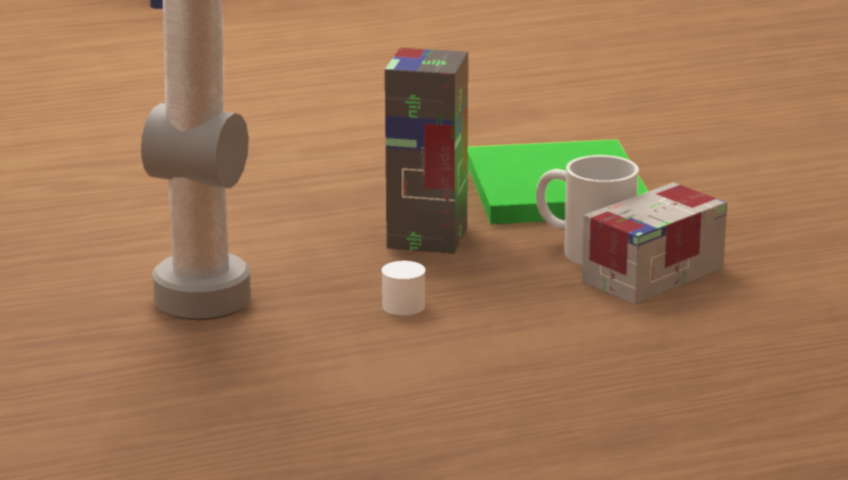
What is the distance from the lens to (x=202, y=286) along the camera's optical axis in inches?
80.14

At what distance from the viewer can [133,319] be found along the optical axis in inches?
80.77

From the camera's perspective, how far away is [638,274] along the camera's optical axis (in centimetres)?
206.7

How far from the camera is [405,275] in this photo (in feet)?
6.723

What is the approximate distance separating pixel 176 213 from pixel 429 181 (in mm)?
273

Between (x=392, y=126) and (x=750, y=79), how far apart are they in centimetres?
68.9

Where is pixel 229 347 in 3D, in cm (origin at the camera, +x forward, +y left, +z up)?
(199.6, 17.8, -9.8)

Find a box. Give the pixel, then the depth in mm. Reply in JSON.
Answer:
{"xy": [426, 149], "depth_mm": 2151}

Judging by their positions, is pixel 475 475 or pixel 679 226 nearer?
pixel 475 475

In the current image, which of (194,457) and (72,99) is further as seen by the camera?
(72,99)

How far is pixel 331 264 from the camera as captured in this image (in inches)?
85.32

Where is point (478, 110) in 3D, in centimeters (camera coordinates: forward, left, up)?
(257.9, -6.5, 15.3)

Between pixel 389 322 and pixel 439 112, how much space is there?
0.743 feet

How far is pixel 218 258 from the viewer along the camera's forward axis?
80.70 inches

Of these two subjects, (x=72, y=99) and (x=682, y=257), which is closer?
(x=682, y=257)

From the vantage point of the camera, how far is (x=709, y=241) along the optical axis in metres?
2.126

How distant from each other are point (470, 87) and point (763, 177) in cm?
43.5

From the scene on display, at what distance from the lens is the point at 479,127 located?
252.6 cm
